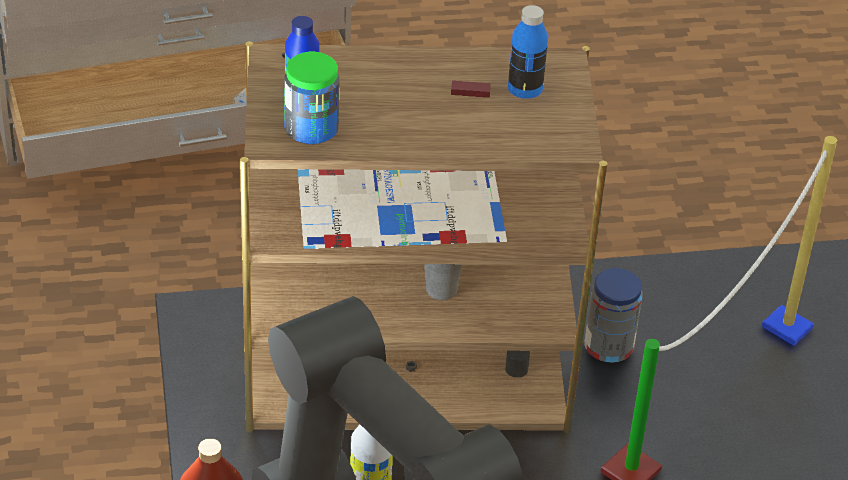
The block at (x=470, y=89): less than 1m from camera?

no

Which lies at a shorter distance from the camera: pixel (x=458, y=382) or the jar at (x=311, y=98)?

the jar at (x=311, y=98)

In three-dimensional space, how far apart are pixel (x=314, y=383) and pixel (x=450, y=117) (m)?

0.50m

i need the depth for pixel (x=742, y=240)
Use m.

4.56m

which one closer to camera, pixel (x=450, y=117) or pixel (x=767, y=321)?

pixel (x=450, y=117)

how far away is pixel (x=314, y=383) from the camera in this shot
Use m.

2.63m

